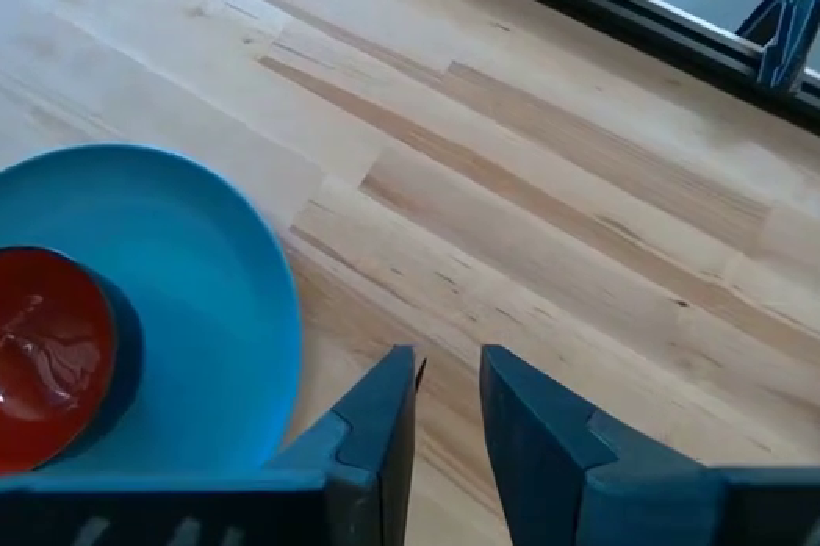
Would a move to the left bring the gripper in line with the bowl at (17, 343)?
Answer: yes
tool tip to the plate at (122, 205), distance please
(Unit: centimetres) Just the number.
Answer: 31.8
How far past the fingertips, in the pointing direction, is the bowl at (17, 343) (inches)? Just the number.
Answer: 6.7
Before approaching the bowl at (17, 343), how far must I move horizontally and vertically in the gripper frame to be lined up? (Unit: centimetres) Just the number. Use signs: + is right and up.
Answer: -23.9, -8.4
